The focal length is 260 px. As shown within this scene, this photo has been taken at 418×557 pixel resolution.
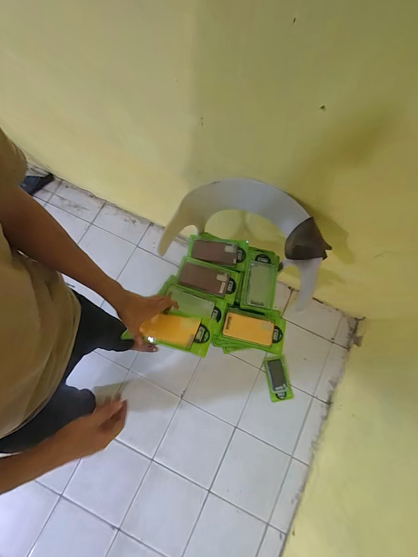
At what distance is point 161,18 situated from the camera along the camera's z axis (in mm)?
338

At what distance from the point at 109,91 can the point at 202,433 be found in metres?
1.371

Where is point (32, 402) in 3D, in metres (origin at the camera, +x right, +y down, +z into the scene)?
(-0.285, 0.202, 0.411)

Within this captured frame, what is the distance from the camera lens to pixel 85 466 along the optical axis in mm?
1182

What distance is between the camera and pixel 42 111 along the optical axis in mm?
941

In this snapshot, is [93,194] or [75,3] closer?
[75,3]

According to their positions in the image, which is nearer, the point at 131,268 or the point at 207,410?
the point at 207,410

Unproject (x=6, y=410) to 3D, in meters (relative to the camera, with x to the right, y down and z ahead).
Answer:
(-0.280, 0.184, 0.353)

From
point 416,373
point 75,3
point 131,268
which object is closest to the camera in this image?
point 75,3

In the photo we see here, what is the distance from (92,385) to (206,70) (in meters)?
1.283

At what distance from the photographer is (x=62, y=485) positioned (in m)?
1.153

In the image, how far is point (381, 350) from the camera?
1.175 metres

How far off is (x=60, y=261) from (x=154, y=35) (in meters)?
0.393

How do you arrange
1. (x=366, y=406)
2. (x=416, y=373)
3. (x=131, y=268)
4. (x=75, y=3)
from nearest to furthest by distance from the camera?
(x=75, y=3), (x=416, y=373), (x=366, y=406), (x=131, y=268)

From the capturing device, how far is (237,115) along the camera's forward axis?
1.728 ft

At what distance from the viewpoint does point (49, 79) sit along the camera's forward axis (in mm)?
747

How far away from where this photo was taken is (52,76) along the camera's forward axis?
0.727 meters

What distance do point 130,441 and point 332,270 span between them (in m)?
1.216

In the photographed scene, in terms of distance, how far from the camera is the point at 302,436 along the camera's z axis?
123.7 centimetres

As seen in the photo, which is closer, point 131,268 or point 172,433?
point 172,433

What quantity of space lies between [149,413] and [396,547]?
3.241 ft

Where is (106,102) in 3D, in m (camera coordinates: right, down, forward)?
(-0.276, -0.474, 0.692)

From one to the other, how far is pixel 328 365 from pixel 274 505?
69.1cm
